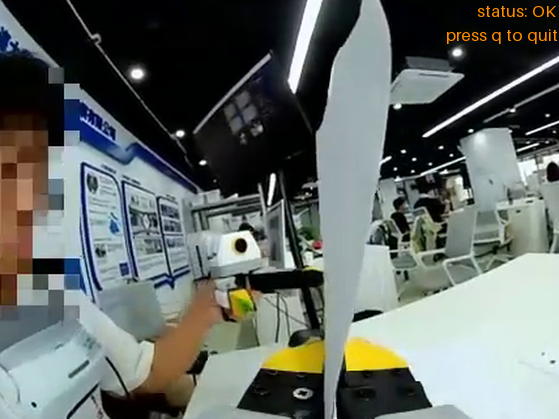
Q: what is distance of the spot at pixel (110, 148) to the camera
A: The camera is 2.35 m from the spot at pixel (110, 148).
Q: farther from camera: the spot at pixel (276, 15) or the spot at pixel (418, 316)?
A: The spot at pixel (276, 15) is deeper.
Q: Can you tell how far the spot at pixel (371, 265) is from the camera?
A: It's roughly 2.12 m from the lens.
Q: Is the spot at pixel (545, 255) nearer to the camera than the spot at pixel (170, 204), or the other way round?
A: The spot at pixel (545, 255) is closer to the camera.
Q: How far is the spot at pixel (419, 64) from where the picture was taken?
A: I'd estimate 2.49 m.
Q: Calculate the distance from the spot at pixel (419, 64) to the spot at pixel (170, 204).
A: Just about 3.92 m.
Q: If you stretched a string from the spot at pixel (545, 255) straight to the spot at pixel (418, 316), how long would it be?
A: 0.59 m
